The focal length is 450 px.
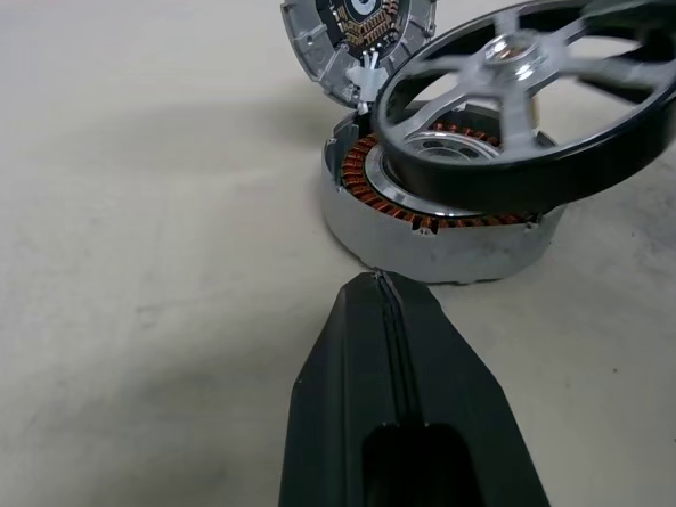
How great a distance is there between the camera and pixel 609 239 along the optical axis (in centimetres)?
17.2

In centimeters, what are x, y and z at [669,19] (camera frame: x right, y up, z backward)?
(7.9, 5.6, -10.5)

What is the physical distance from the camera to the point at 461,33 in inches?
6.20

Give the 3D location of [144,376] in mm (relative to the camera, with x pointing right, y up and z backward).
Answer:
(-56, -36, -129)

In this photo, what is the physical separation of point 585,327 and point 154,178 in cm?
18.1

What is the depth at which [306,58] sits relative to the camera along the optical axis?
168 mm

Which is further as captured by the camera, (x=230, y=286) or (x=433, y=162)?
(x=230, y=286)

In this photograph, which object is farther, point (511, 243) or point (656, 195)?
point (656, 195)

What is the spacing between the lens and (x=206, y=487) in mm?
107

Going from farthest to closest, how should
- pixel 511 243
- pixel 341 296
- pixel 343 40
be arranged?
pixel 343 40, pixel 511 243, pixel 341 296

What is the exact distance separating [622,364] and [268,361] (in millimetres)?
105

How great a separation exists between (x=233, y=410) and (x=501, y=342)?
82 millimetres

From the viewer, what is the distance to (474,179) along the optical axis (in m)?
0.110

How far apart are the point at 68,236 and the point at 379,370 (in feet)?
0.515

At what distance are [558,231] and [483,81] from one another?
7.8cm

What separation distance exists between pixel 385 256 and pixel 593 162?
0.230 feet

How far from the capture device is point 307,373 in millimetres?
70

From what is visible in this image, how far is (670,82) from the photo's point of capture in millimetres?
98

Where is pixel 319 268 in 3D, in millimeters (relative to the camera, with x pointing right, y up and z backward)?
(-7, -5, -163)

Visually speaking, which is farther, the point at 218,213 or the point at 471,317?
the point at 218,213

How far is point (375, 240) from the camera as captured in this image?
0.150 meters

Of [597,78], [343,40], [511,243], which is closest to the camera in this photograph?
[597,78]

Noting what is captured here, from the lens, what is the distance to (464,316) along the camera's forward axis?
14.7 cm
